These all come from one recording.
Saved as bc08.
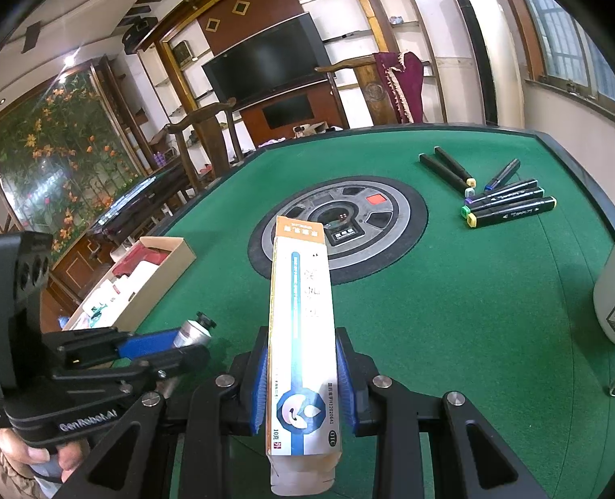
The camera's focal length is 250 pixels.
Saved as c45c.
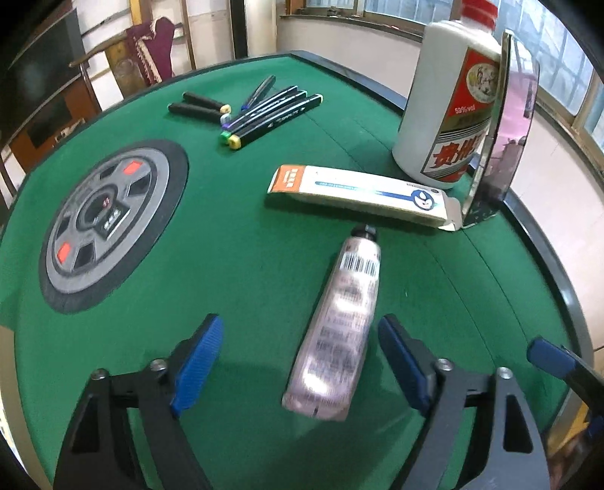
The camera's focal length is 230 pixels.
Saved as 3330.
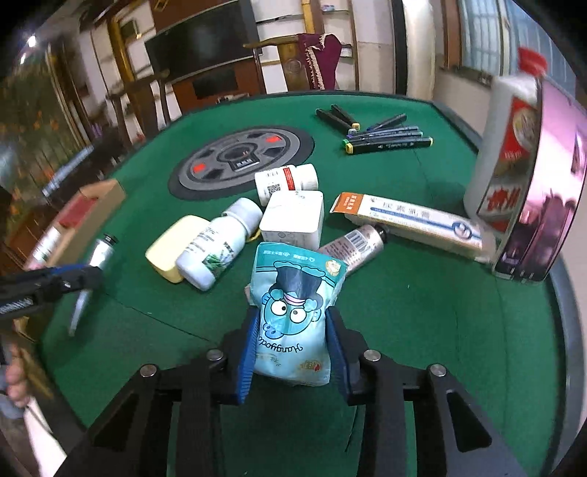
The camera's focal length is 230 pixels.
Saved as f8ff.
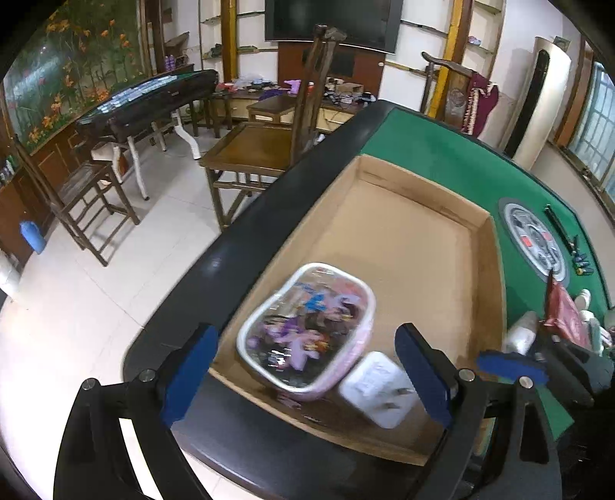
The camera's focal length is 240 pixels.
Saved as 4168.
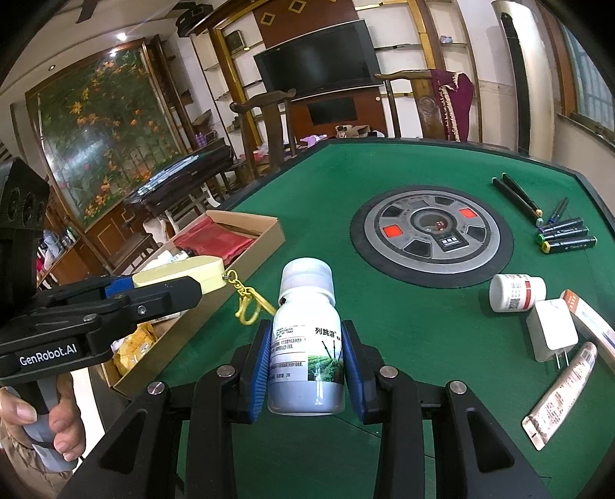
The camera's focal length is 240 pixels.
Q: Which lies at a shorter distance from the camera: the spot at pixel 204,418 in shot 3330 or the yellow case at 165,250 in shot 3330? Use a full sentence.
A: Depth-wise, of the spot at pixel 204,418 in shot 3330 and the yellow case at 165,250 in shot 3330, the nearer is the spot at pixel 204,418 in shot 3330.
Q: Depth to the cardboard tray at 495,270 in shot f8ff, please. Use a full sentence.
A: The cardboard tray at 495,270 in shot f8ff is at a depth of 19.7 cm.
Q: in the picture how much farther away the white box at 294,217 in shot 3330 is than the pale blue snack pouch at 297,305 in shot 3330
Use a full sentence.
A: Measured from the camera, the white box at 294,217 in shot 3330 sits behind the pale blue snack pouch at 297,305 in shot 3330 by 6.3 cm.
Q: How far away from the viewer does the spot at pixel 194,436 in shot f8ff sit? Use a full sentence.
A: The depth of the spot at pixel 194,436 in shot f8ff is 12.8 cm.
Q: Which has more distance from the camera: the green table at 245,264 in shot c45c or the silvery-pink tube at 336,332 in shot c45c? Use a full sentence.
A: Depth comparison of the silvery-pink tube at 336,332 in shot c45c and the green table at 245,264 in shot c45c: the farther is the green table.
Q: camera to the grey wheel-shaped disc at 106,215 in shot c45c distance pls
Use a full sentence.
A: The camera depth at the grey wheel-shaped disc at 106,215 in shot c45c is 16.7 cm.
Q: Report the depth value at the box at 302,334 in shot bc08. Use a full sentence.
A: The box at 302,334 in shot bc08 appears at a camera distance of 10.4 cm.
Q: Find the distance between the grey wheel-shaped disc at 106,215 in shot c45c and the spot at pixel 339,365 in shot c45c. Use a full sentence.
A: Measured in 3D, the distance from the grey wheel-shaped disc at 106,215 in shot c45c to the spot at pixel 339,365 in shot c45c is 24.0 cm.
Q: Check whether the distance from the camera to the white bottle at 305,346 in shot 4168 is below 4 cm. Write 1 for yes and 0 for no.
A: 0
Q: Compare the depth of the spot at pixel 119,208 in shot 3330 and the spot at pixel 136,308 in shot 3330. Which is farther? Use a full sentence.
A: Between the spot at pixel 119,208 in shot 3330 and the spot at pixel 136,308 in shot 3330, the one lying at greater depth is the spot at pixel 119,208 in shot 3330.
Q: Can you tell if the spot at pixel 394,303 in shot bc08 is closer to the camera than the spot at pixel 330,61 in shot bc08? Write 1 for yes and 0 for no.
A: 1
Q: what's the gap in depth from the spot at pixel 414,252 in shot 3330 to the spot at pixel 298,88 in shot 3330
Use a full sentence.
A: The camera's distance to the spot at pixel 298,88 in shot 3330 is greater than its distance to the spot at pixel 414,252 in shot 3330 by 81.5 cm.
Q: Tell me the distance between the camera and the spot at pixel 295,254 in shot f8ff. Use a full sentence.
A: The range from the camera to the spot at pixel 295,254 in shot f8ff is 20.9 cm.
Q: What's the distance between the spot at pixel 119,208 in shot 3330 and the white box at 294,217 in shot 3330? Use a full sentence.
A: From the spot at pixel 119,208 in shot 3330 to the white box at 294,217 in shot 3330 it is 31.6 cm.
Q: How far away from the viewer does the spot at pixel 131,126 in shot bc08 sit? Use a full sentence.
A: The depth of the spot at pixel 131,126 in shot bc08 is 246.0 cm.
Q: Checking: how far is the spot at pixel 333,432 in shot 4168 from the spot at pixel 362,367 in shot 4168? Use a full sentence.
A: The 3D distance between the spot at pixel 333,432 in shot 4168 and the spot at pixel 362,367 in shot 4168 comes to 10.2 cm.
